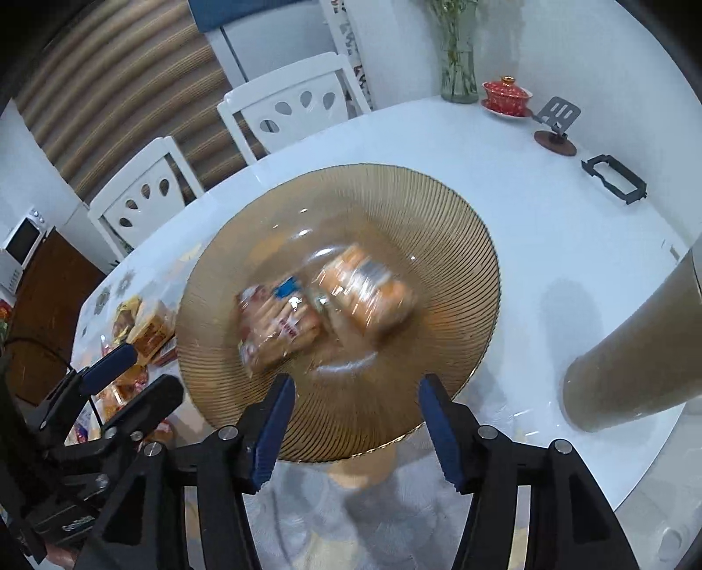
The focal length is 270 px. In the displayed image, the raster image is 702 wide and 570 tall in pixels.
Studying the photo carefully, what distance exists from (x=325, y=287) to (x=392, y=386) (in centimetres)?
10.2

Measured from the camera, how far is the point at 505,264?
24.7 centimetres

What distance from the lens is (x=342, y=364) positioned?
0.751 ft

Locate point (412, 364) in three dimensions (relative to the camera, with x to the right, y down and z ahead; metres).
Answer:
(0.047, 0.042, 0.207)

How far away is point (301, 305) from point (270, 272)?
8.0cm

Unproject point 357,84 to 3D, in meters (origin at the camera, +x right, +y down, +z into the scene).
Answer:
(0.013, -0.614, 0.543)

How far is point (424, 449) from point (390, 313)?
4.30 inches

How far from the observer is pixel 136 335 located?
0.255 meters

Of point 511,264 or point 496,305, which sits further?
point 511,264

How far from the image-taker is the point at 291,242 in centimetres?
29.0

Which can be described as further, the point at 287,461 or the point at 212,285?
the point at 212,285

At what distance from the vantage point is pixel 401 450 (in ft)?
0.602

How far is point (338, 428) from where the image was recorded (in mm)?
173

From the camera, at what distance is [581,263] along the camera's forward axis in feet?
0.734

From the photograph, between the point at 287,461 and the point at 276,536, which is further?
the point at 276,536

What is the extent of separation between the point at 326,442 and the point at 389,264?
0.557 feet

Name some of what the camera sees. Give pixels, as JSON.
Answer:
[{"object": "tall tan cylinder", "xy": [636, 364]}, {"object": "phone stand", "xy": [557, 123]}]

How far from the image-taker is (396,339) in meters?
0.224
